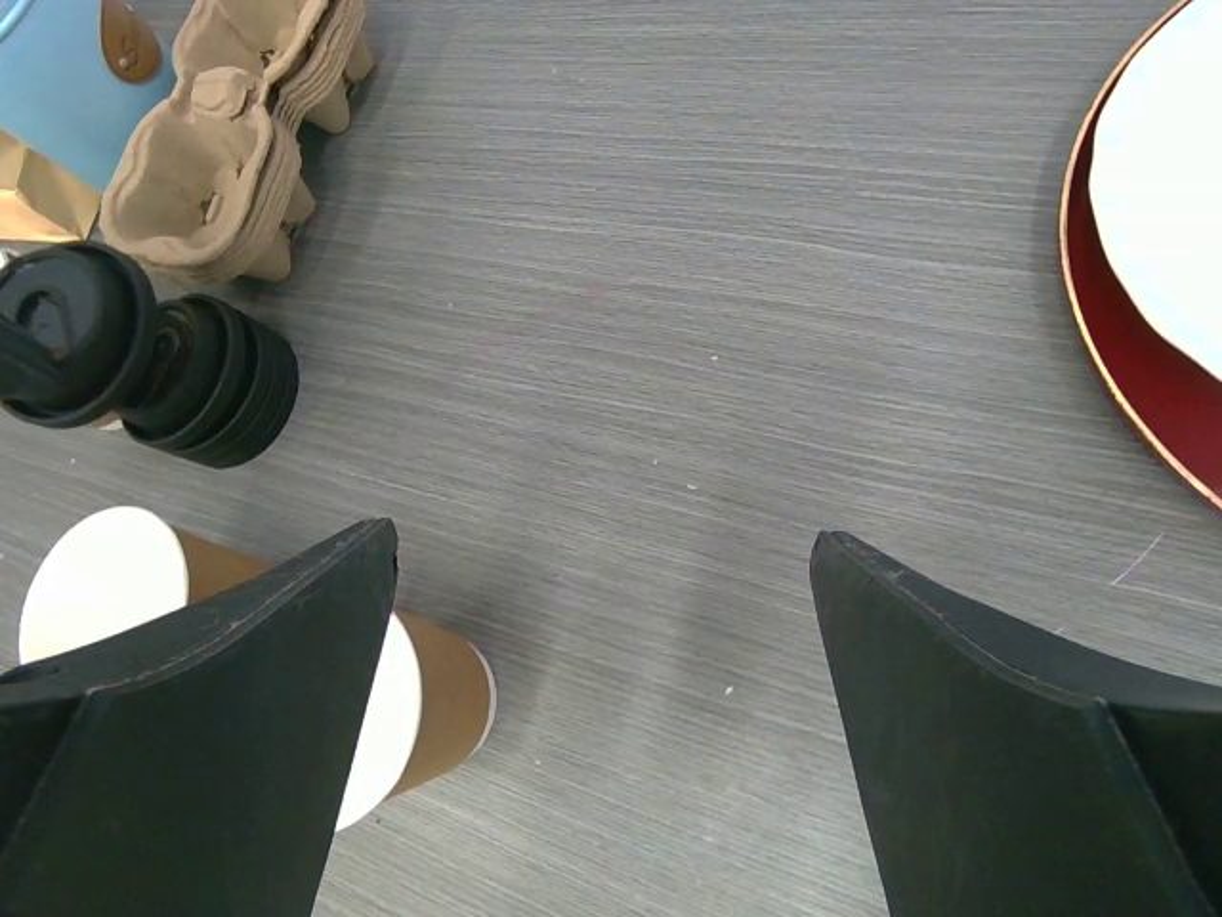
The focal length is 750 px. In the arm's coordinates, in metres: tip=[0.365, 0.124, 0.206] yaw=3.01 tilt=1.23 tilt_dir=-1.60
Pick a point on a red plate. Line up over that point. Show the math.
Red plate: pixel (1169, 396)
Spot straight below the gripper: (736, 643)
Gap right in the image ≈ 0.171 m
Gap up in the image ≈ 0.083 m
Image right, in the arm's axes = (cos(yaw), sin(yaw)) = (cos(3.01), sin(3.01)) = (-0.991, 0.131)
Image up, in the arm's axes = (-sin(yaw), cos(yaw)) = (-0.131, -0.991)
Move = gap right × image right + gap up × image up = 0.171 × (-0.991, 0.131) + 0.083 × (-0.131, -0.991) = (-0.180, -0.060) m
New position = tip + move = (0.365, 0.124) + (-0.180, -0.060) = (0.185, 0.064) m
Length of the move = √((-0.180)² + (-0.060)²) = 0.190 m
Lined up before moving (within 0.02 m)? 0.190 ≥ 0.02, so no
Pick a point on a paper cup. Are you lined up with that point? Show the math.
Paper cup: pixel (125, 568)
Spot straight below the gripper: (736, 643)
Gap right in the image ≈ -0.242 m
Gap up in the image ≈ 0.029 m
Image right, in the arm's axes = (cos(yaw), sin(yaw)) = (cos(3.01), sin(3.01)) = (-0.991, 0.131)
Image up, in the arm's axes = (-sin(yaw), cos(yaw)) = (-0.131, -0.991)
Move = gap right × image right + gap up × image up = -0.242 × (-0.991, 0.131) + 0.029 × (-0.131, -0.991) = (0.236, -0.060) m
New position = tip + move = (0.365, 0.124) + (0.236, -0.060) = (0.601, 0.064) m
Length of the move = √(0.236² + (-0.060)²) = 0.244 m
Lined up (within 0.02 m)? 0.244 ≥ 0.02, so no
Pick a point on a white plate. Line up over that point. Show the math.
White plate: pixel (1156, 170)
Spot straight below the gripper: (736, 643)
Gap right in the image ≈ 0.178 m
Gap up in the image ≈ 0.169 m
Image right, in the arm's axes = (cos(yaw), sin(yaw)) = (cos(3.01), sin(3.01)) = (-0.991, 0.131)
Image up, in the arm's axes = (-sin(yaw), cos(yaw)) = (-0.131, -0.991)
Move = gap right × image right + gap up × image up = 0.178 × (-0.991, 0.131) + 0.169 × (-0.131, -0.991) = (-0.199, -0.144) m
New position = tip + move = (0.365, 0.124) + (-0.199, -0.144) = (0.166, -0.020) m
Length of the move = √((-0.199)² + (-0.144)²) = 0.246 m
Lined up before moving (within 0.02 m)? 0.246 ≥ 0.02, so no
